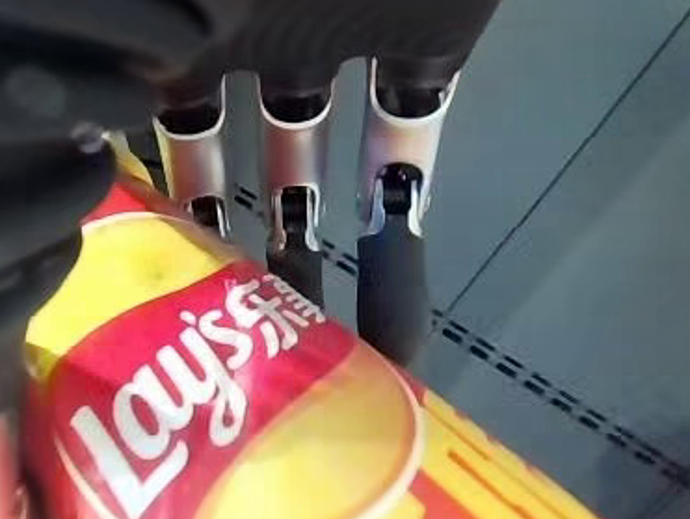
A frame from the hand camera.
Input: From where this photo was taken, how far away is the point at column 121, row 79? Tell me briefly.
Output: Roughly 6.3 centimetres.
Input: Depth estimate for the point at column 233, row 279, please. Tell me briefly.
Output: 10.2 centimetres.
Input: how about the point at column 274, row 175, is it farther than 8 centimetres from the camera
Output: Yes.
